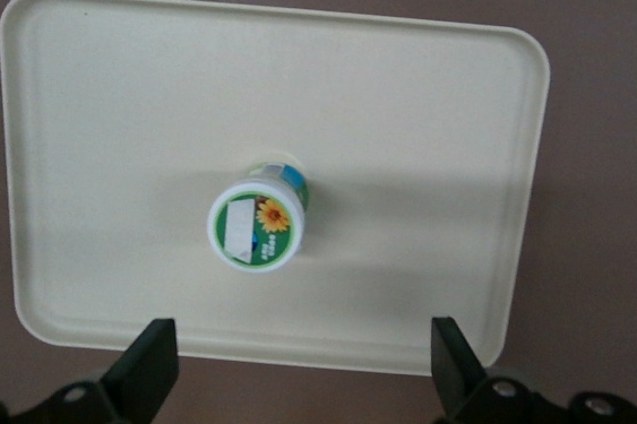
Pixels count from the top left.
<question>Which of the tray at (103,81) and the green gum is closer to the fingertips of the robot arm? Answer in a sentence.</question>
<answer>Comparing the tray with the green gum, the fingertips are nearer to the green gum.</answer>
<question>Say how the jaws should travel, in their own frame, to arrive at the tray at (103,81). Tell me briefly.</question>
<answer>You'd move 6.2 inches left, 3.8 inches up and 6.8 inches forward.</answer>
